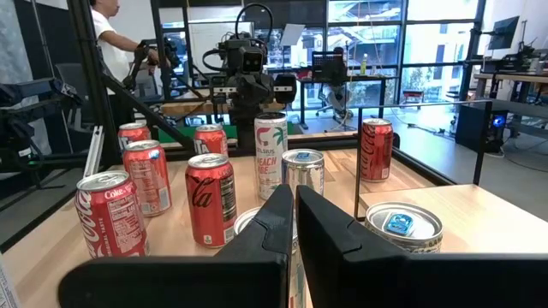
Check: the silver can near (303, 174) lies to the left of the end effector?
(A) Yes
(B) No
(B)
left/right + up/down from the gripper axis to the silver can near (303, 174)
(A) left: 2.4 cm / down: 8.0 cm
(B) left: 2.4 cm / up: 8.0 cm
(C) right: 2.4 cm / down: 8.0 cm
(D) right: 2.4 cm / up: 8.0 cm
(C)
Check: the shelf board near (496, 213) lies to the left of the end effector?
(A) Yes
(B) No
(B)
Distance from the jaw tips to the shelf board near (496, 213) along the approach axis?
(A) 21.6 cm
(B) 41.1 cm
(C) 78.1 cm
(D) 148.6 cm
(A)
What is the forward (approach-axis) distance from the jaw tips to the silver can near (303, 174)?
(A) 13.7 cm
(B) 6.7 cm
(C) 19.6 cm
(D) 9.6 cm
(C)
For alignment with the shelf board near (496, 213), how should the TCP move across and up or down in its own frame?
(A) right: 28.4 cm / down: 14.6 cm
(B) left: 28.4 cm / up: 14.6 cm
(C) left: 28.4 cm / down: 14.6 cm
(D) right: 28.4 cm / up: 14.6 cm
(A)
